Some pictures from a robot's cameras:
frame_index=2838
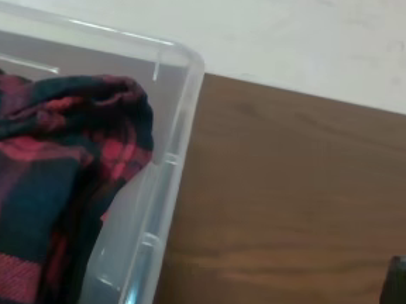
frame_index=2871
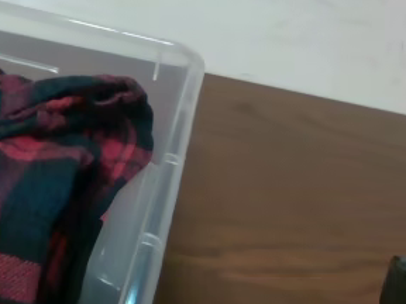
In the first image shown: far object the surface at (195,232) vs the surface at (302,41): The surface at (302,41)
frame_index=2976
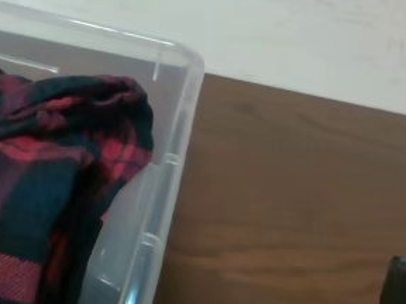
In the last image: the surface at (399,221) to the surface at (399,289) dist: 37.7 cm
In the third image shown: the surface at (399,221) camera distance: 44.4 cm
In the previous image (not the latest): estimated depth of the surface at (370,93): 64.6 cm
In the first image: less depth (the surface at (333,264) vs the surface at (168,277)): The surface at (168,277)
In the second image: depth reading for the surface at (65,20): 58.1 cm
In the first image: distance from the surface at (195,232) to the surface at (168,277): 5.2 cm
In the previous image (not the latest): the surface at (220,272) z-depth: 33.6 cm
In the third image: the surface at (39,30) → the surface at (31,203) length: 49.5 cm
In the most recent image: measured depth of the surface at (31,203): 15.2 cm
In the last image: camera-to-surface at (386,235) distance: 42.0 cm
